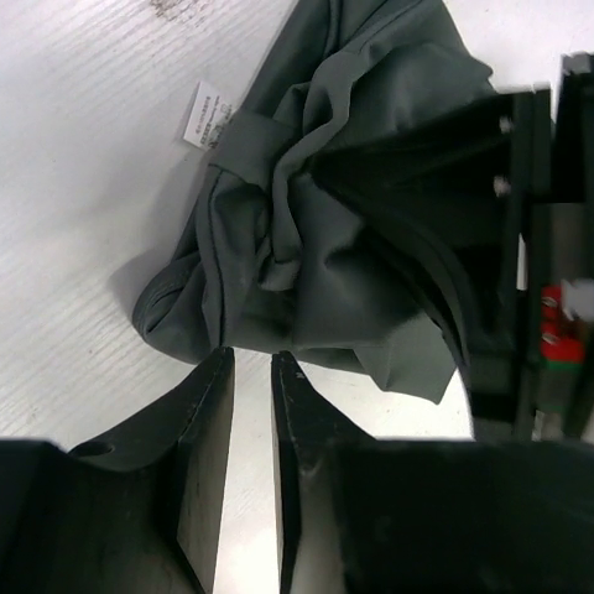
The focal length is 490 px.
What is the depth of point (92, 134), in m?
0.17
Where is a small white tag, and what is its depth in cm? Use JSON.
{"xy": [212, 111], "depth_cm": 19.6}
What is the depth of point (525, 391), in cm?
12.0
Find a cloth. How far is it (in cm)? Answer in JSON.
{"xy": [269, 272], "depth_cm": 21.1}
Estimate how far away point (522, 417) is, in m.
0.13
